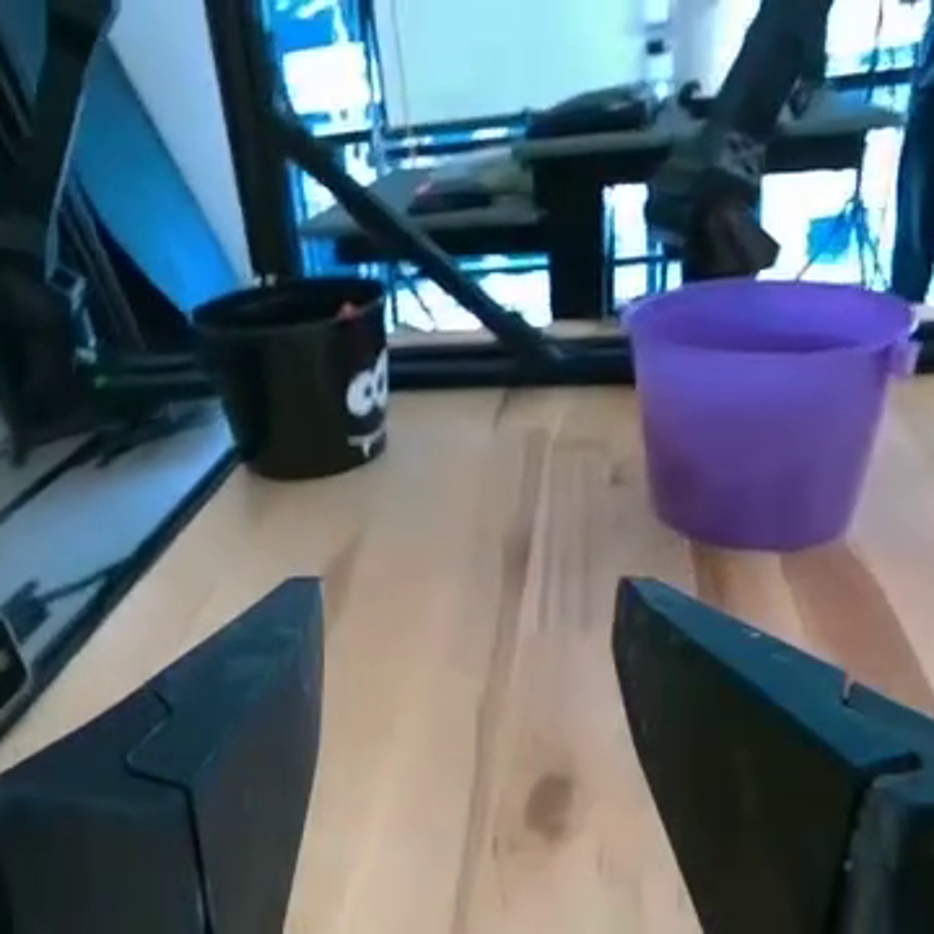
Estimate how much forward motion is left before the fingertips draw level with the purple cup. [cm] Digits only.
29.5
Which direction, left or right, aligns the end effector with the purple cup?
right
